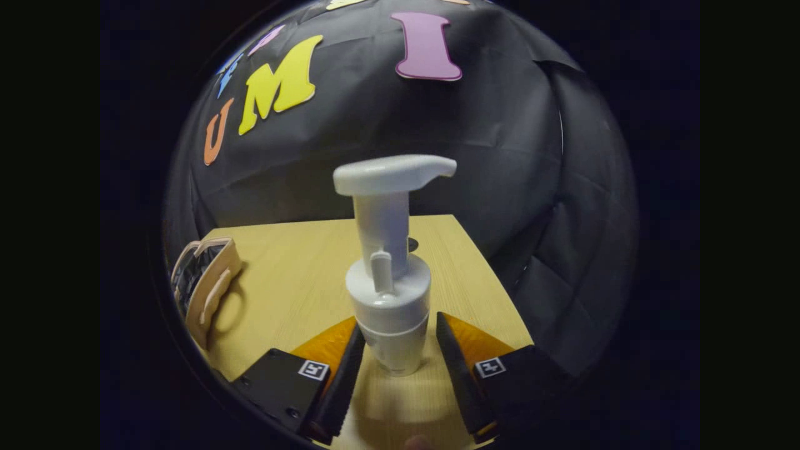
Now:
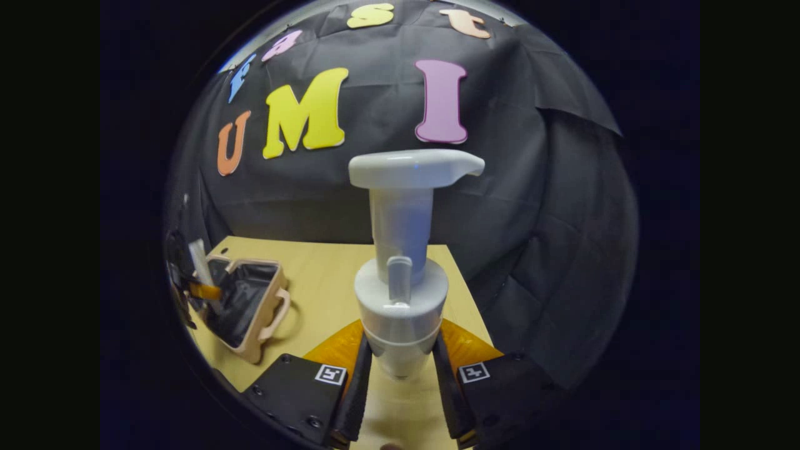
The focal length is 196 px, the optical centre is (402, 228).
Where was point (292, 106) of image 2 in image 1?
[267, 78]
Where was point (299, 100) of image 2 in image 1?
[274, 71]
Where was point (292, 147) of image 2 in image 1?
[264, 115]
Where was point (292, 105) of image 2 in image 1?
[268, 78]
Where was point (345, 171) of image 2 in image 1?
[318, 128]
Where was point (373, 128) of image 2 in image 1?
[345, 74]
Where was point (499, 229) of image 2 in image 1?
[518, 192]
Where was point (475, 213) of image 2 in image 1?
[486, 169]
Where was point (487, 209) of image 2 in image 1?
[501, 165]
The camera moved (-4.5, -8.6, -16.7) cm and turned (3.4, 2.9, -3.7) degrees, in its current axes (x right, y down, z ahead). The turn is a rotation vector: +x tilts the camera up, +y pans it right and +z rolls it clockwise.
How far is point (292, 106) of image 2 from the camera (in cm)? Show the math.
Match in image 1: (267, 78)
Lens distortion: too large to triangulate
Depth ≈ 49.6 cm
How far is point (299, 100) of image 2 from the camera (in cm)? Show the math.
Match in image 1: (274, 71)
Lens distortion: too large to triangulate
Depth ≈ 48.6 cm
